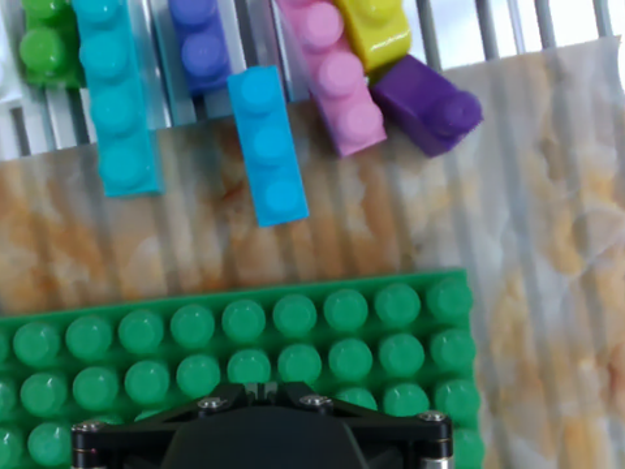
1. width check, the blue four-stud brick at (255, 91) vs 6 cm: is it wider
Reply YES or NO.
NO
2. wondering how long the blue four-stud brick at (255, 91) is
9.2 cm
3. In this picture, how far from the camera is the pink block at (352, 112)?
36.0 cm
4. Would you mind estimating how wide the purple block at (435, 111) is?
4.1 cm
